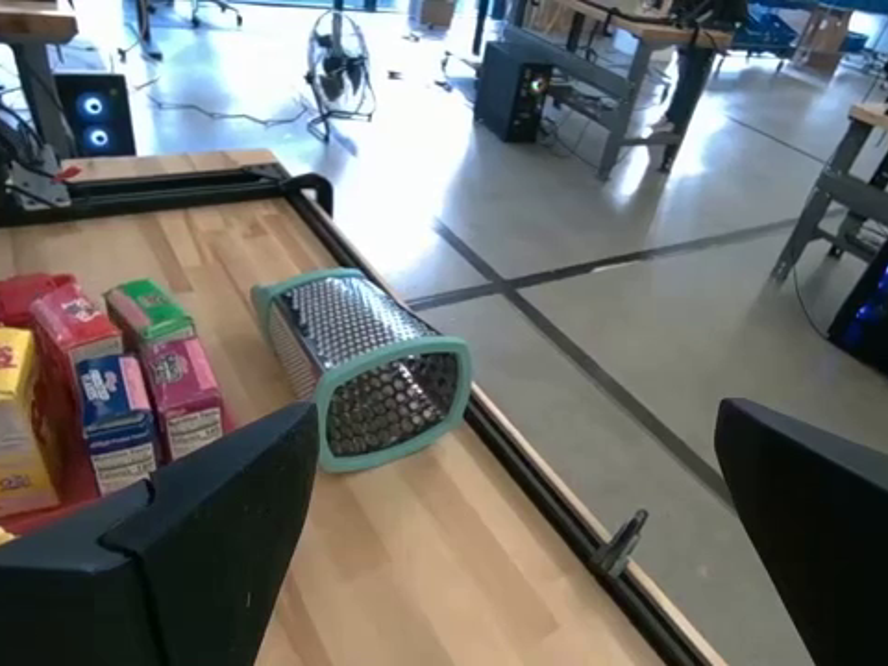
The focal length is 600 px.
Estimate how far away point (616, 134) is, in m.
3.369
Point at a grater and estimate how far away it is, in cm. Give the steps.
Location: (391, 407)
Edge pixels: (333, 268), (413, 450)
Size in pixels = √((413 − 333)² + (450 − 268)²) = 199 px
Physical size ≈ 20.7 cm
Distance = focal length × physical size ÷ size in pixels = 600 × 20.7 ÷ 199 = 62.4 cm
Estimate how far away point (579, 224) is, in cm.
300.2
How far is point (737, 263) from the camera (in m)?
2.998
